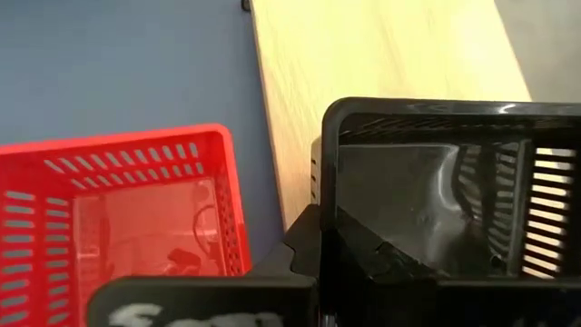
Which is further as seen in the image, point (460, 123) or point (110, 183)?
point (110, 183)

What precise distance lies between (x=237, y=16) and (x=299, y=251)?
0.23 metres

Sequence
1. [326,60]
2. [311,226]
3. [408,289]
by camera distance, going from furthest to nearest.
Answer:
1. [326,60]
2. [311,226]
3. [408,289]

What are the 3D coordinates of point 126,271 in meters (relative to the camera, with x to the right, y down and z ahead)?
(-0.106, 0.068, 0.186)

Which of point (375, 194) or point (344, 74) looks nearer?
point (375, 194)

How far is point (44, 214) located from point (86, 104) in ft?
0.25

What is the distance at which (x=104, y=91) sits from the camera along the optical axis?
0.682 ft

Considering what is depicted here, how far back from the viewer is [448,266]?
0.529 ft

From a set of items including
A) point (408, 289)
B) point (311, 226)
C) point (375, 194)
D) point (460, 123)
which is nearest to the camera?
point (408, 289)

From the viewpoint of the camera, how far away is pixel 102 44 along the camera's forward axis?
215 mm

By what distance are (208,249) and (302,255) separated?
0.484 feet

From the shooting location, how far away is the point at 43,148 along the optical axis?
0.14 meters

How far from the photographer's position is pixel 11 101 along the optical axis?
193 mm

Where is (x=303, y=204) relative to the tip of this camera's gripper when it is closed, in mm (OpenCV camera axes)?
(-4, 5, 61)

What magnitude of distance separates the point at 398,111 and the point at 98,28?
23.4cm

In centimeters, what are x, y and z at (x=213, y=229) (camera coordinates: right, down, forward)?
(-5.3, 4.4, 20.0)

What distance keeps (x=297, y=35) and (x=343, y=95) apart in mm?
50

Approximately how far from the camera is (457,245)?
0.532 feet

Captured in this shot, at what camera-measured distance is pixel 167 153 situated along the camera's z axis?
0.551 feet

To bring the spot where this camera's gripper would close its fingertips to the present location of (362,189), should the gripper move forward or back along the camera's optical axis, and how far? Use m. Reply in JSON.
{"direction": "forward", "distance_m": 0.046}

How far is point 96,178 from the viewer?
0.18 m

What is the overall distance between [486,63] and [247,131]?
184mm

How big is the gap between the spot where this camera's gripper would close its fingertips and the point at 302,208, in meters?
0.06

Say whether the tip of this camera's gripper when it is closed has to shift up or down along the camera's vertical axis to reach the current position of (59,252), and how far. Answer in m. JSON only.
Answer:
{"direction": "down", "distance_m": 0.036}

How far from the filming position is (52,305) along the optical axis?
0.17 meters

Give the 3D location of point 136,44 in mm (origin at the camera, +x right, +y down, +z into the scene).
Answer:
(-118, -91, 220)
